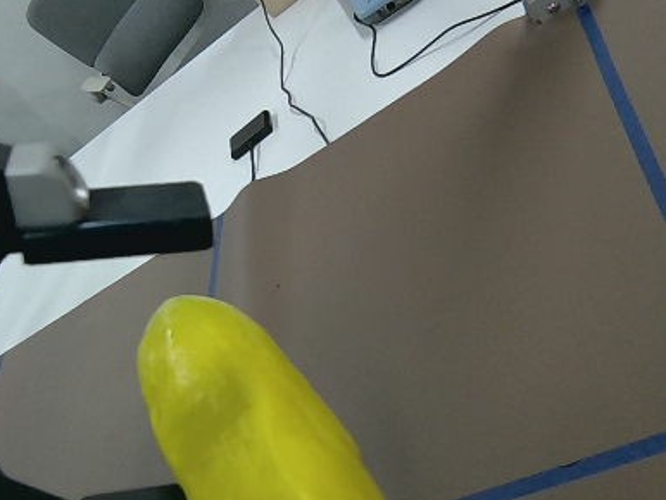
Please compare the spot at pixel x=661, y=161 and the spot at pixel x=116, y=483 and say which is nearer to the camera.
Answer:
The spot at pixel x=661, y=161 sits closer.
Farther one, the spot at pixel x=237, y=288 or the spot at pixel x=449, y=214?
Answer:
The spot at pixel x=237, y=288 is farther.
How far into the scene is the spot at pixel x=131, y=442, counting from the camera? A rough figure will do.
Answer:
Around 70 cm.
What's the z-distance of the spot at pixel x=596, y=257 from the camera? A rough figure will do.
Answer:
Approximately 49 cm.
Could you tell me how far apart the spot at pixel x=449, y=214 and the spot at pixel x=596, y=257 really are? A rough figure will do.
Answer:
Around 13 cm.
